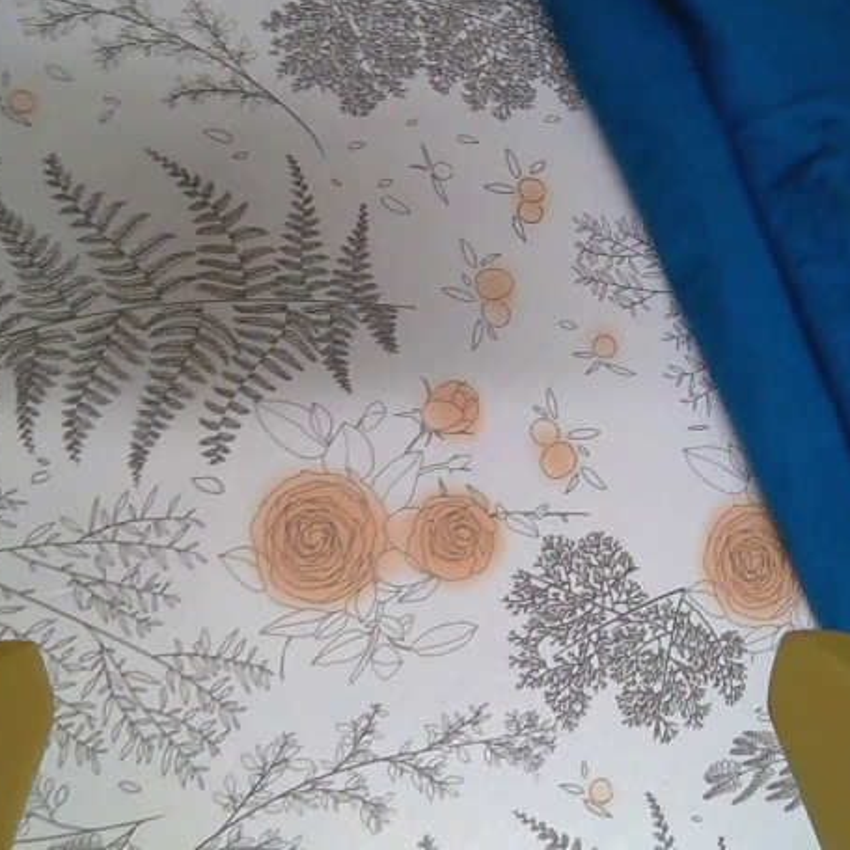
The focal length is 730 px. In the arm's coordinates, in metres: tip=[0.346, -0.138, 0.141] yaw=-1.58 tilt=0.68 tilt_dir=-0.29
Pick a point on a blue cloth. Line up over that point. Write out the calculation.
Blue cloth: pixel (806, 179)
Where the gripper would land: (315, 602)
Error right in the image ≈ 0.174 m
Error up in the image ≈ 0.146 m
Image right, in the arm's axes = (cos(yaw), sin(yaw)) = (cos(-1.58), sin(-1.58)) = (-0.009, -1.000)
Image up, in the arm's axes = (-sin(yaw), cos(yaw)) = (1.000, -0.009)
Move = error right × image right + error up × image up = 0.174 × (-0.009, -1.000) + 0.146 × (1.000, -0.009) = (0.144, -0.175) m
Target = tip + move = (0.346, -0.138) + (0.144, -0.175) = (0.490, -0.313) m
Distance to move = √(0.144² + (-0.175)²) = 0.227 m
Lined up before moving (within 0.02 m)? 0.227 ≥ 0.02, so no
